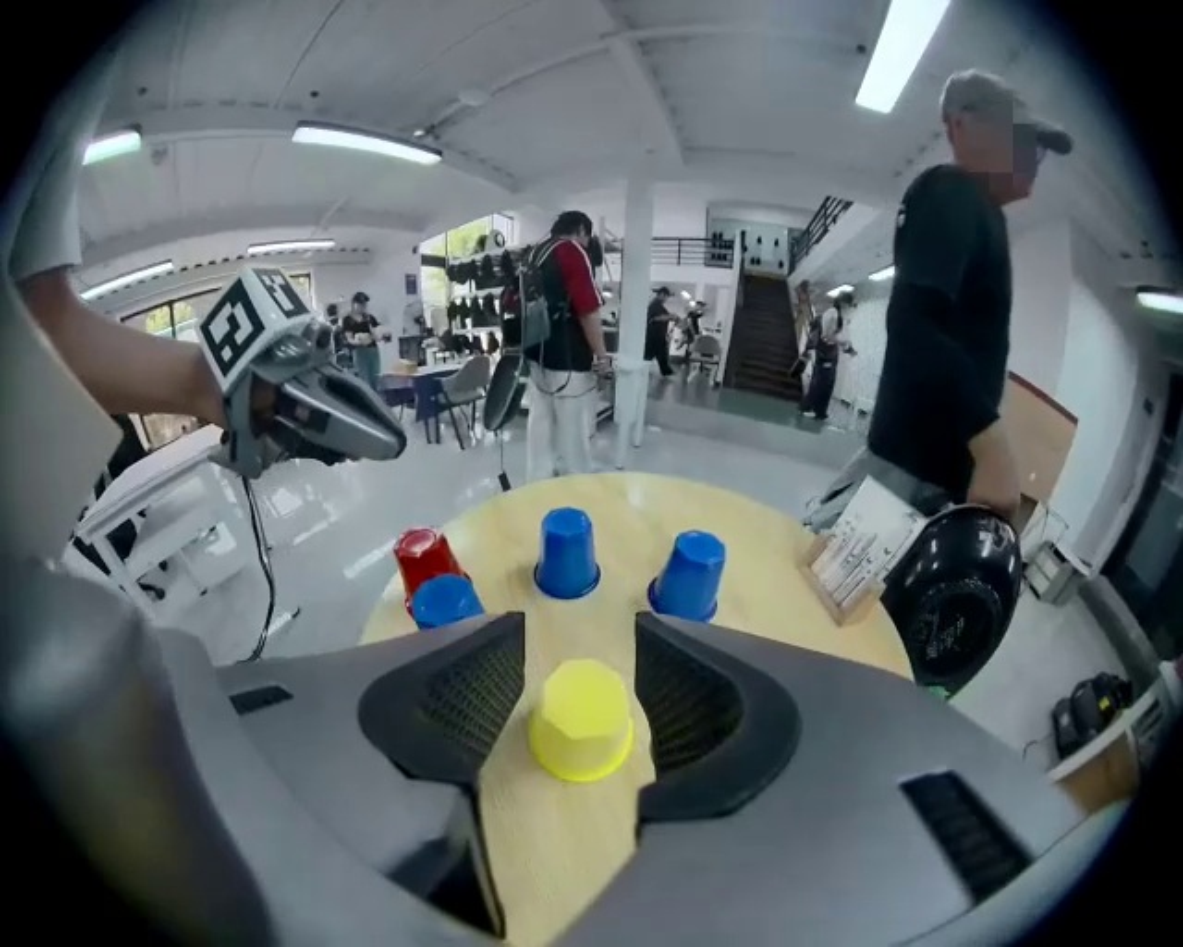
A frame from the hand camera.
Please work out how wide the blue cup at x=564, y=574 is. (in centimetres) 5.2
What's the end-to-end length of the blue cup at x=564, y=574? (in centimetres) 9.4
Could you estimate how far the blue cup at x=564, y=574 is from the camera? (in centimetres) 26.9
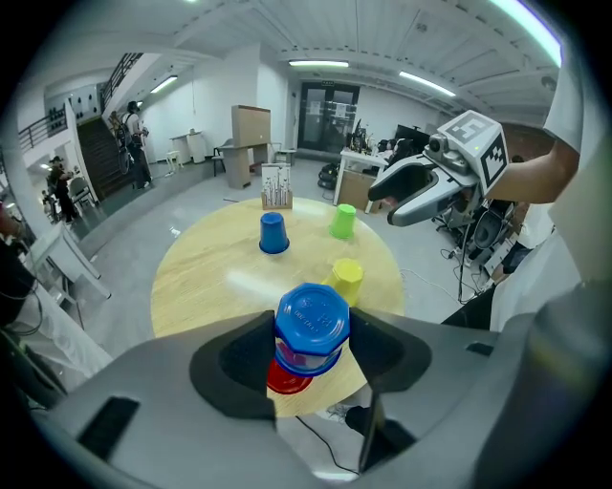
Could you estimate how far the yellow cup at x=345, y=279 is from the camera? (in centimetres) 20.1
